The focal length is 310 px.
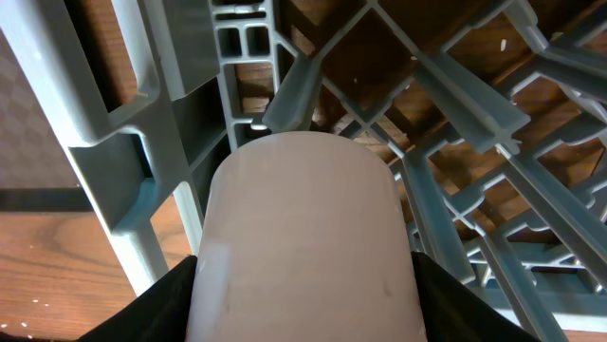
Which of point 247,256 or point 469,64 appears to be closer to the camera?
point 247,256

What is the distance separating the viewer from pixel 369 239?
0.250 feet

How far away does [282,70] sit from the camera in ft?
0.503

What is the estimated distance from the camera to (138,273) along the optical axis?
10.5 cm

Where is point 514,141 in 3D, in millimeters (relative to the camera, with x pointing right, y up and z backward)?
(111, 15, -159)

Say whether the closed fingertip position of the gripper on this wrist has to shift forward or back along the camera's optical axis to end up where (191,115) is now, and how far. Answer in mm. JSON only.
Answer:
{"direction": "forward", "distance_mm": 43}

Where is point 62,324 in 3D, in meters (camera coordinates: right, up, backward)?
(-0.263, -0.171, -0.337)

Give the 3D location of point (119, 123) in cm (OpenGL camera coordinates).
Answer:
(-5.3, 1.3, -9.0)

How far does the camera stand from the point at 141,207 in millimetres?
104

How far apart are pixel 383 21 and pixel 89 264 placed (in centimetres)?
30.3

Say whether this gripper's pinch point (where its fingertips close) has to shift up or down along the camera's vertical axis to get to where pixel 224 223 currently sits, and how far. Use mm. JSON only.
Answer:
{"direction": "up", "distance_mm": 21}

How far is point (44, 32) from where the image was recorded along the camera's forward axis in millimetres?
68

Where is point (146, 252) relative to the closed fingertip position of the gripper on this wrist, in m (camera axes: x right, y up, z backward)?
(-0.052, 0.007, -0.010)

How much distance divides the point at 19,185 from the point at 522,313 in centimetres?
32.9

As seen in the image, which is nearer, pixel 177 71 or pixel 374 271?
pixel 374 271

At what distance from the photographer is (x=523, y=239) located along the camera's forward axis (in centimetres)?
19.7

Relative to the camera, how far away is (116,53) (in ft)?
0.550

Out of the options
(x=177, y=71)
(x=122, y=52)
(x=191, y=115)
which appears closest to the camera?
(x=177, y=71)

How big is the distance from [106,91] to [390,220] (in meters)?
0.178

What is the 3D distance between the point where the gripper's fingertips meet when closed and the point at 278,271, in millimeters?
29

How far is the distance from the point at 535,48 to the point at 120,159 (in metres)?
0.172

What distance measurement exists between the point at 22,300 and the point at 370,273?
1.350 feet

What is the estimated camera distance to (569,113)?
15.7 centimetres

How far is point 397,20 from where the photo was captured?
14.3 cm

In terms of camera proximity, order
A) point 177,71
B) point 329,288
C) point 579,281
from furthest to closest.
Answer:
point 579,281 → point 177,71 → point 329,288

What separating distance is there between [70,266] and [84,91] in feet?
0.901
